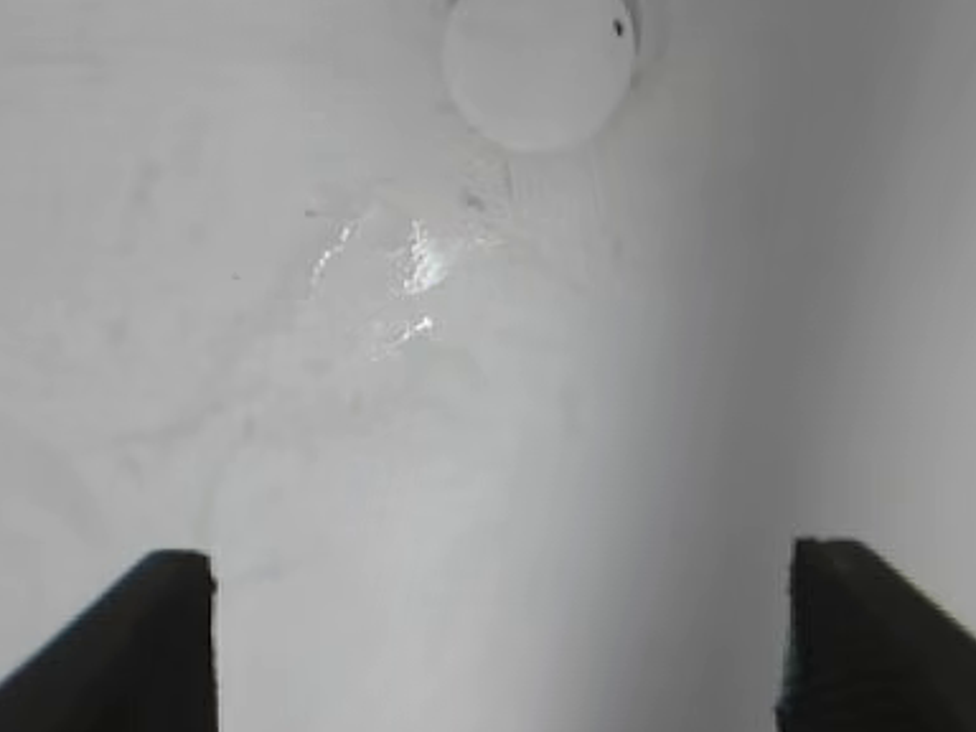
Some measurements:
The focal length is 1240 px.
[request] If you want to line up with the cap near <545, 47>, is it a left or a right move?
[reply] right
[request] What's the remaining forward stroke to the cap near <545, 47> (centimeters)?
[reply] 15.7
